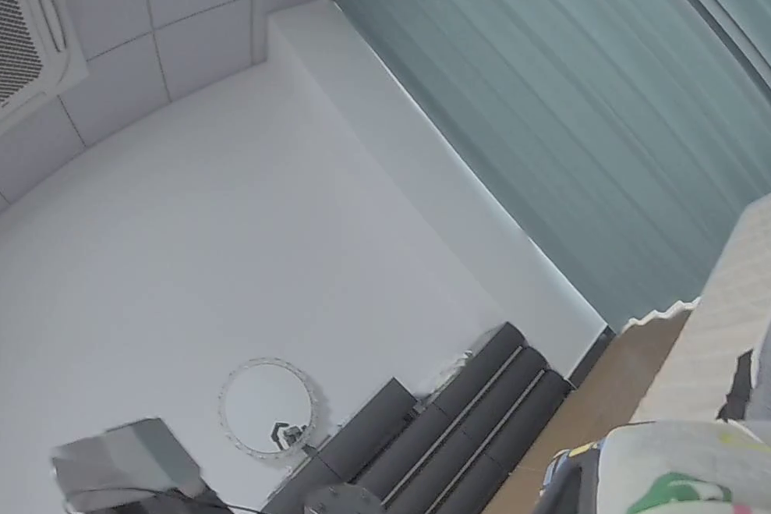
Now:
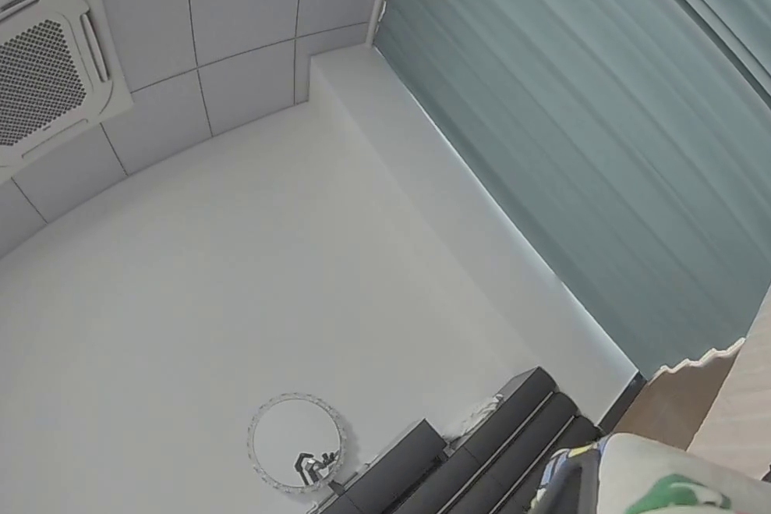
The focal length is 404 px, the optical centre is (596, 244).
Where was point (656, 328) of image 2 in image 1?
[623, 281]
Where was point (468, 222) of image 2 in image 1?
[432, 178]
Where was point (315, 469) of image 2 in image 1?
[291, 436]
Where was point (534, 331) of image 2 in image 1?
[502, 287]
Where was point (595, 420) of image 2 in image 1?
[565, 373]
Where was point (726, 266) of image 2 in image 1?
[691, 216]
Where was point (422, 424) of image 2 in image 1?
[392, 383]
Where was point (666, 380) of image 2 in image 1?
[635, 332]
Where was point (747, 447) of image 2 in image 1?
[706, 383]
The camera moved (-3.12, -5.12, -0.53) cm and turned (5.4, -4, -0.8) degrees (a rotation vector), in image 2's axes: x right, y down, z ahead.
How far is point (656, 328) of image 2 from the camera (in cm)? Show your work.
Same point in image 1: (623, 281)
Lens distortion: small
Without the rotation = (623, 281) rotated by (-5.4, 4, 0.8) degrees = (651, 321)
Disparity in y = 321 - 328 = -7 px, too small to triangulate
Depth by eye ≈ 213.1 cm
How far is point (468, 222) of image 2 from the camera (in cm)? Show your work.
Same point in image 1: (432, 178)
Lens distortion: too large to triangulate
Depth by eye ≈ 224.0 cm
